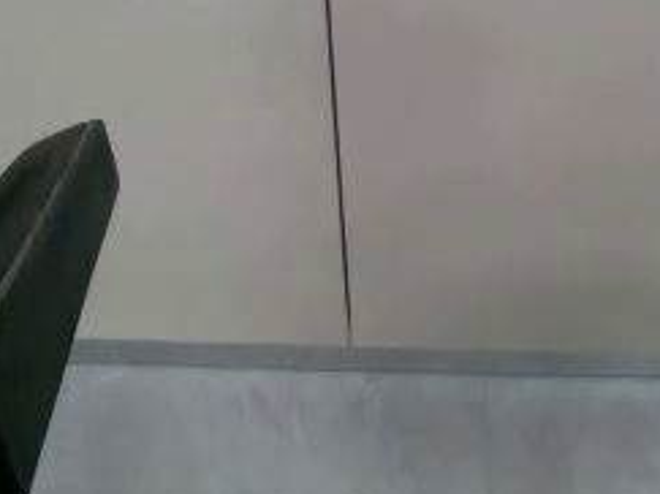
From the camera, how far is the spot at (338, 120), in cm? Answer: 57.4 cm
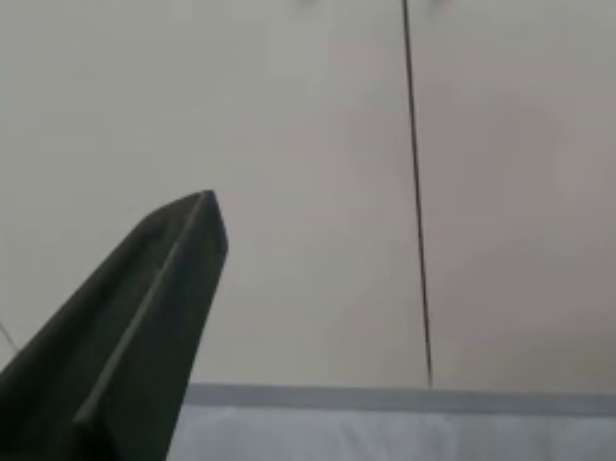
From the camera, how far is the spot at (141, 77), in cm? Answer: 54.4 cm
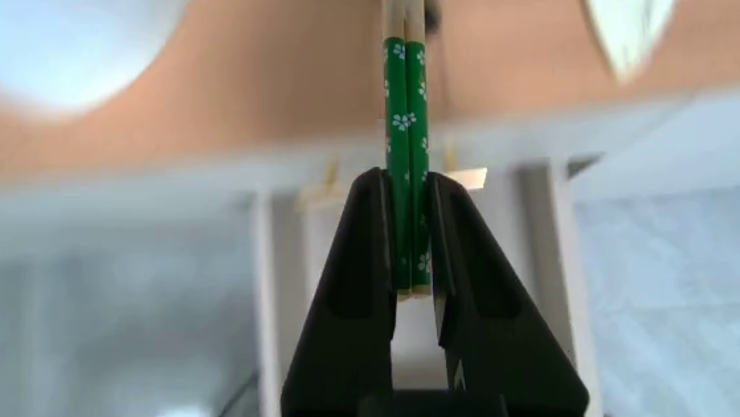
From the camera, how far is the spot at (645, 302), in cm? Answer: 86.1 cm
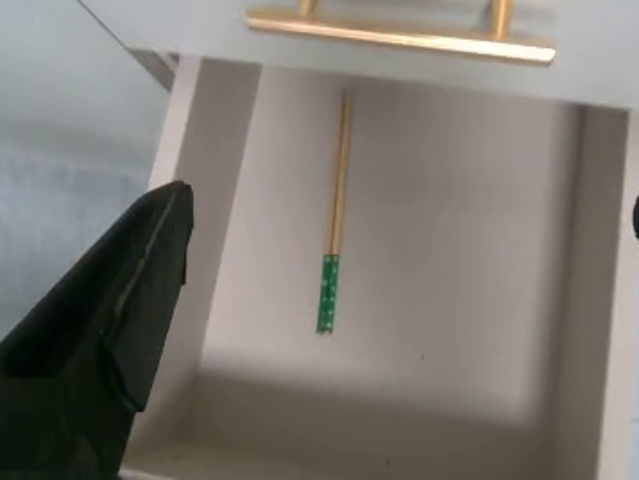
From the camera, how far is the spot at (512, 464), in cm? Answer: 50.4 cm
